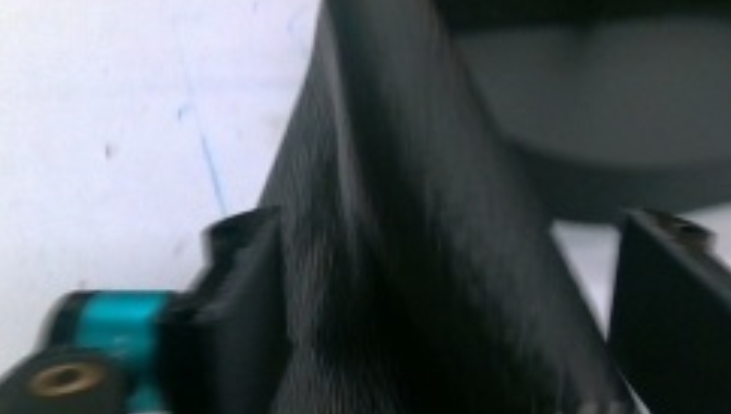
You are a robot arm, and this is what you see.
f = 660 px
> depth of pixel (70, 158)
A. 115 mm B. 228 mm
B. 228 mm
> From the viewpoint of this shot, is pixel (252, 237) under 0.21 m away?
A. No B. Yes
B. Yes
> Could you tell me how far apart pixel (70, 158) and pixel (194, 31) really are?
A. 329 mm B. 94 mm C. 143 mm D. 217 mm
B. 94 mm
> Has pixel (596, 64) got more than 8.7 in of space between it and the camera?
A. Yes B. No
A. Yes
